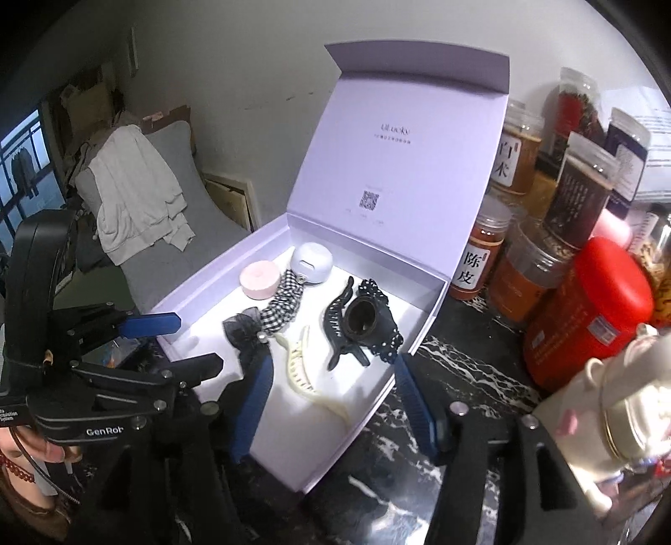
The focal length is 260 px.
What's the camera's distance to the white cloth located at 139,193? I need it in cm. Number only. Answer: 60.0
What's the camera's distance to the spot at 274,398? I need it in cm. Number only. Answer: 22.0
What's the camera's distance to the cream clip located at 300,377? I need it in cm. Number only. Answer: 23.2
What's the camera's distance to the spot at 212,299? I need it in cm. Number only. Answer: 28.6
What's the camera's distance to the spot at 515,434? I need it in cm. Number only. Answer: 6.2
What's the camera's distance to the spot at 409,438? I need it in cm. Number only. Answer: 19.1
